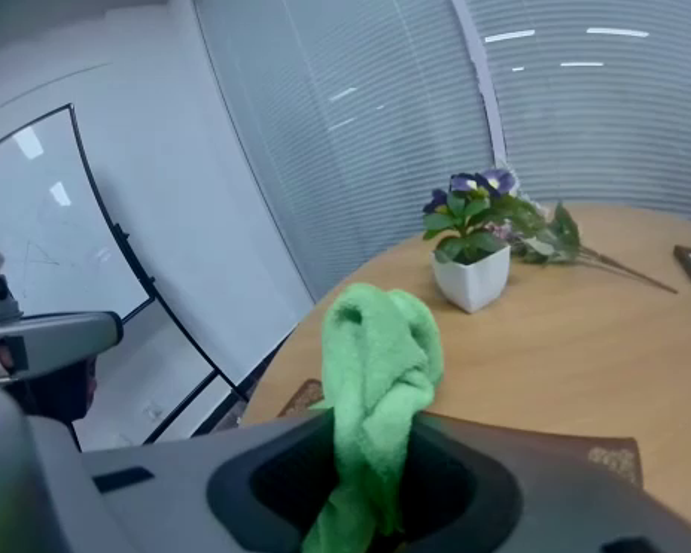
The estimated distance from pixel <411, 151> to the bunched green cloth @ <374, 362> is 73.7 cm.
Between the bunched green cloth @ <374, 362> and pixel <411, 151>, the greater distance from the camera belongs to pixel <411, 151>.
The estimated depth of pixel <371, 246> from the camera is 93.5 cm.
